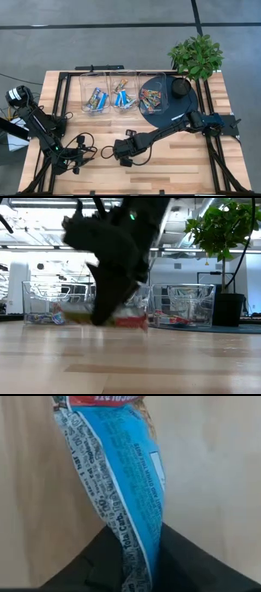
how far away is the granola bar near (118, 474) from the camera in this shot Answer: approx. 83 millimetres
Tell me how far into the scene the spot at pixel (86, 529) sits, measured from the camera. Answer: approx. 120 millimetres
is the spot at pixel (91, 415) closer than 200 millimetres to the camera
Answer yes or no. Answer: yes
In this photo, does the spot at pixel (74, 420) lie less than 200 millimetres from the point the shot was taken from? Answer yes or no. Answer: yes
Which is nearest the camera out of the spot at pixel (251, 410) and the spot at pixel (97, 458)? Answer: the spot at pixel (97, 458)
